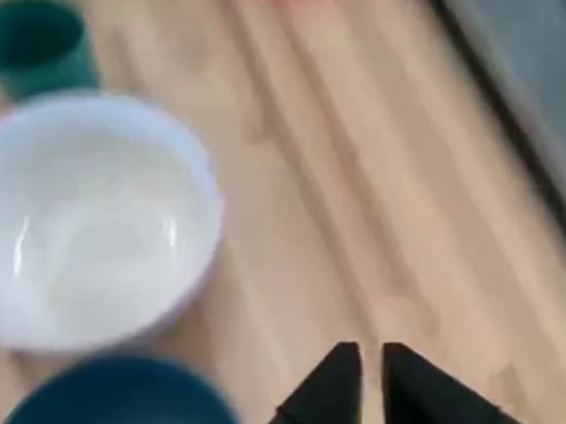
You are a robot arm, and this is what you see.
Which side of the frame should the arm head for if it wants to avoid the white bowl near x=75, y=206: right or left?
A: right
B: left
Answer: A
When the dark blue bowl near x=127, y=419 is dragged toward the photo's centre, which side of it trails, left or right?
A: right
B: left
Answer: B
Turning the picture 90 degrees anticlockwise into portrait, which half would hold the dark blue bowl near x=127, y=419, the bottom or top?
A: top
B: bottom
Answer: B
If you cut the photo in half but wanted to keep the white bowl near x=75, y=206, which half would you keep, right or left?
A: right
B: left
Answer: B
